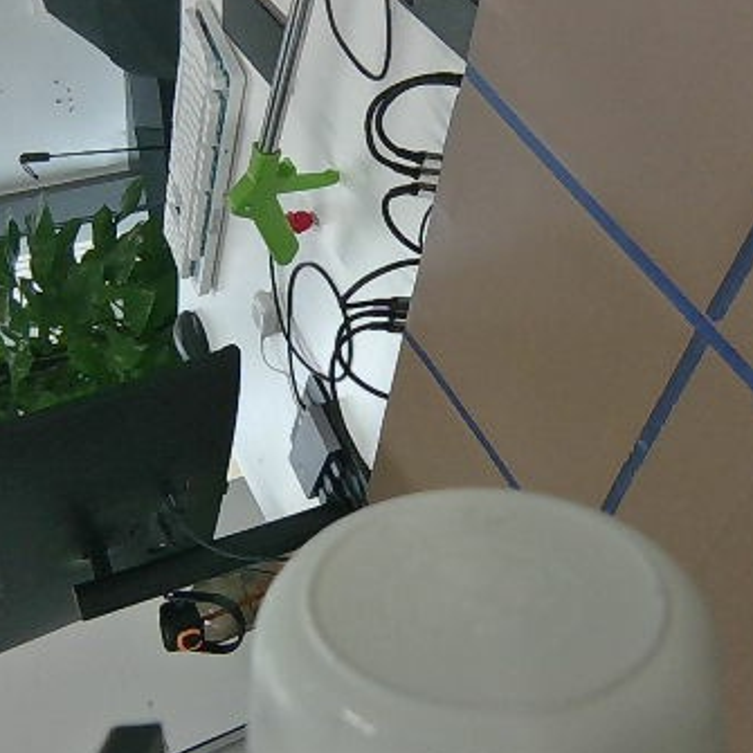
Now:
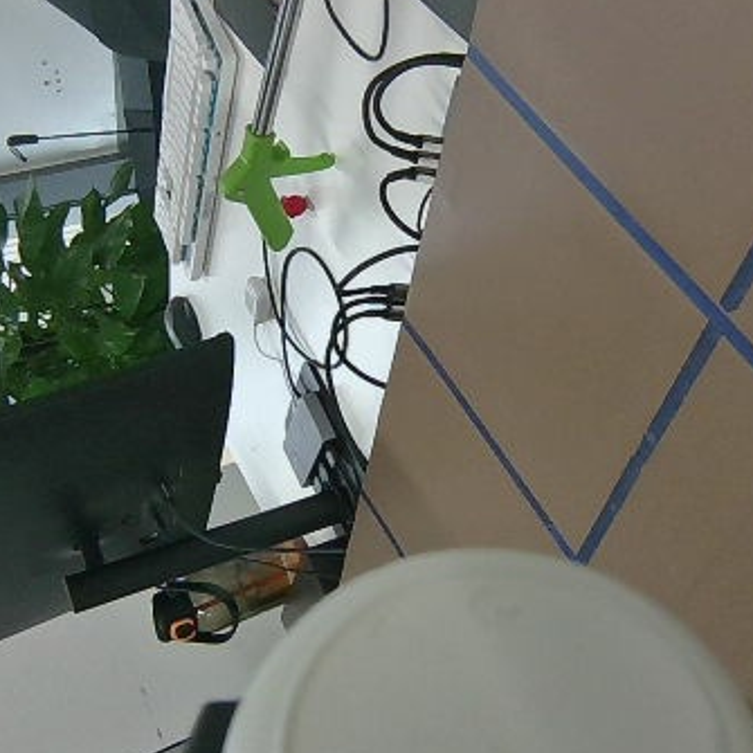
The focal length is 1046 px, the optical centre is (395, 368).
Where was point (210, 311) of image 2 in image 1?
[217, 324]
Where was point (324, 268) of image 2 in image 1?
[329, 282]
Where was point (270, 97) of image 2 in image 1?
[277, 115]
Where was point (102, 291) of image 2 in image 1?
[112, 306]
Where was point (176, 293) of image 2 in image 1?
[185, 307]
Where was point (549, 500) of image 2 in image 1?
hidden
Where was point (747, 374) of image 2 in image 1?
[732, 381]
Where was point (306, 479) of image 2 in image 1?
[311, 491]
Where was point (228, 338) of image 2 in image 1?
[234, 351]
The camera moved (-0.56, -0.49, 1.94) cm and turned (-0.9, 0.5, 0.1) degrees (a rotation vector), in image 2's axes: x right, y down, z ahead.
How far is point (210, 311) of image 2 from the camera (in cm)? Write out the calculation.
Same point in image 1: (217, 324)
Lens distortion: small
With the camera's turn undone = (217, 324) rotated by (0.9, -0.5, -0.1) degrees = (207, 308)
Parallax in x = 207 − 210 = -3 px, too small to triangulate
Depth ≈ 151.6 cm
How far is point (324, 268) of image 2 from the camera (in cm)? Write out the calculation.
Same point in image 1: (329, 282)
Lens distortion: small
With the camera's turn undone = (329, 282) rotated by (0.9, -0.5, -0.1) degrees = (320, 266)
Parallax in x = 320 − 324 = -4 px, too small to triangulate
Depth ≈ 109.3 cm
